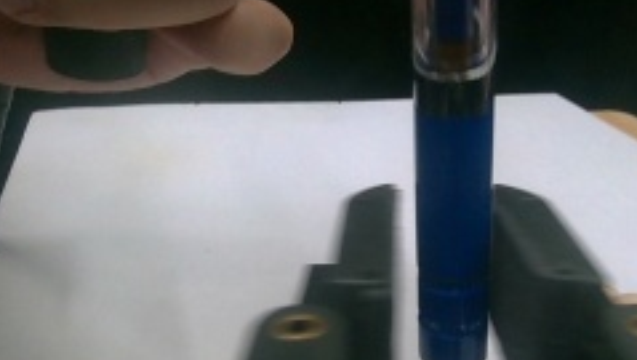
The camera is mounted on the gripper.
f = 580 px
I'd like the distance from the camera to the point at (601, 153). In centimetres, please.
46.8 cm
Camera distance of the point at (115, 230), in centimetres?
33.0 cm
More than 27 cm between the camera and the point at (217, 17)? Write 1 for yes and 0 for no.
0
